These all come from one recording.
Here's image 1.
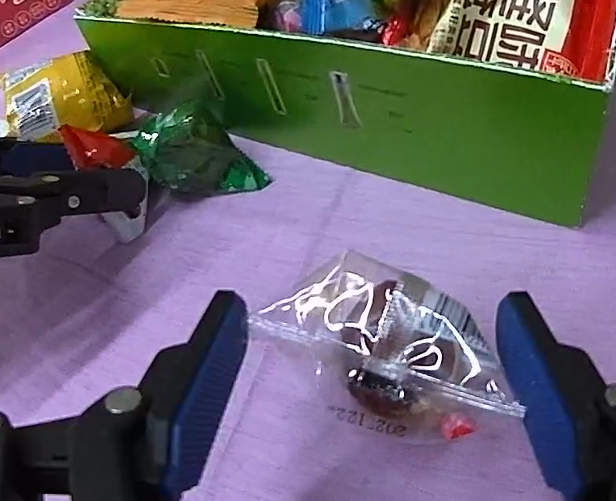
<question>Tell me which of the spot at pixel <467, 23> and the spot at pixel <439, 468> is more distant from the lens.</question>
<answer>the spot at pixel <467, 23></answer>
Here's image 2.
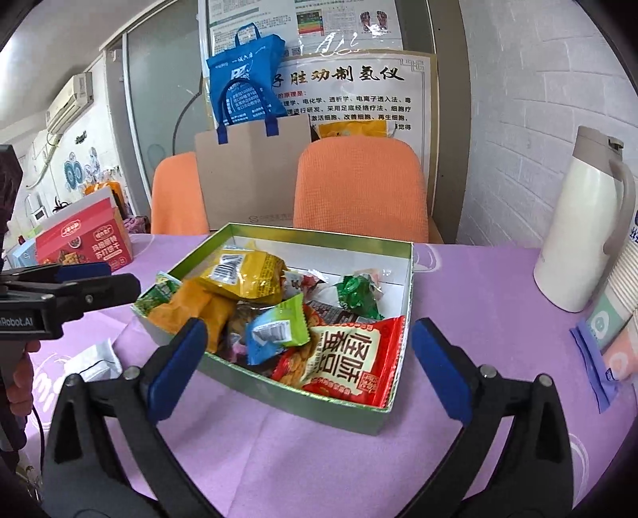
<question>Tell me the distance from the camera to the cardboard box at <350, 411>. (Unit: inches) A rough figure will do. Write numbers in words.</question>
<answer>five inches</answer>
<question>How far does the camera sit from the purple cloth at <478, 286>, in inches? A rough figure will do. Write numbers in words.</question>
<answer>eleven inches</answer>
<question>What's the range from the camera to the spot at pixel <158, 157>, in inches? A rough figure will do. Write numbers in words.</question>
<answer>forty-five inches</answer>
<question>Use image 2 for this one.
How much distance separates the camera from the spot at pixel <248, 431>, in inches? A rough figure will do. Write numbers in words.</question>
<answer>seven inches</answer>
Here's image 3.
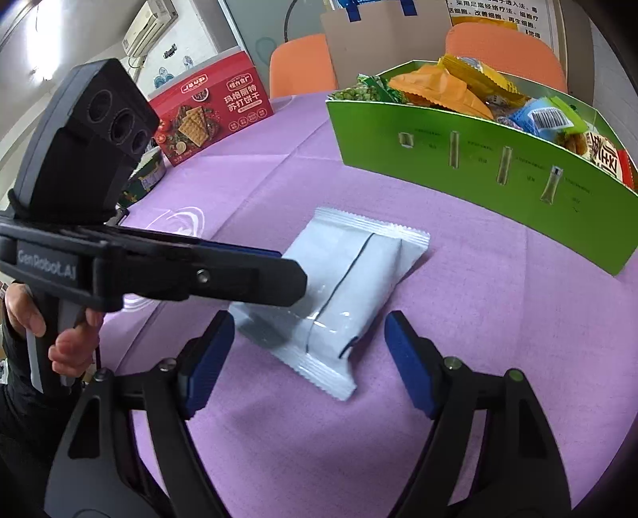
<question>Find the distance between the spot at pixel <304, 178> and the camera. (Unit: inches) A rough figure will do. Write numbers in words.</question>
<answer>nine inches</answer>
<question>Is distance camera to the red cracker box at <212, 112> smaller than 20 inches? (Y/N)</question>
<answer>Y</answer>
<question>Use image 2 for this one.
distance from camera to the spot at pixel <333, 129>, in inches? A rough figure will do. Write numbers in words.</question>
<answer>thirty-four inches</answer>
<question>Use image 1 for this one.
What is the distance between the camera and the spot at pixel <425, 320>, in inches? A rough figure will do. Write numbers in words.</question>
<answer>five inches</answer>
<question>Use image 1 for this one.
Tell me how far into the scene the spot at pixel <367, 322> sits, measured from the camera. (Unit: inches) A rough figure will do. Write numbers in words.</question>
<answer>five inches</answer>
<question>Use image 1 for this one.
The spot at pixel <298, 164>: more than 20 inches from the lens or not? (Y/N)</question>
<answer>N</answer>
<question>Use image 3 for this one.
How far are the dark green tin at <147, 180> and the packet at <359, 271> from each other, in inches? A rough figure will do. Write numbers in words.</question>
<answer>seventeen inches</answer>
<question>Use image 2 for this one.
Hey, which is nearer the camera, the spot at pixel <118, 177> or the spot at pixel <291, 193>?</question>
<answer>the spot at pixel <291, 193></answer>
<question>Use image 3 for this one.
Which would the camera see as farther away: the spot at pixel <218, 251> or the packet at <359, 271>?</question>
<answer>the packet at <359, 271></answer>
